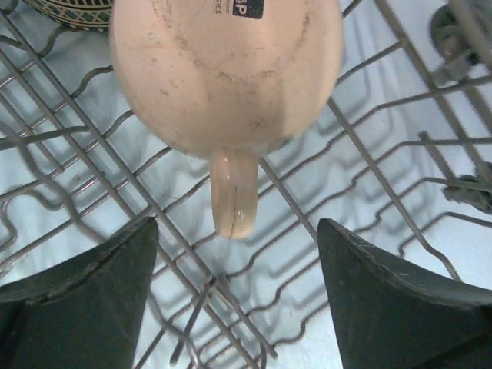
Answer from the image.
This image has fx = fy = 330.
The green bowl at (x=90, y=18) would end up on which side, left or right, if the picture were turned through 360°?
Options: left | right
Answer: left
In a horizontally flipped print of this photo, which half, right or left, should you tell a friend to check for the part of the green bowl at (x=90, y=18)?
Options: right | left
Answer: right
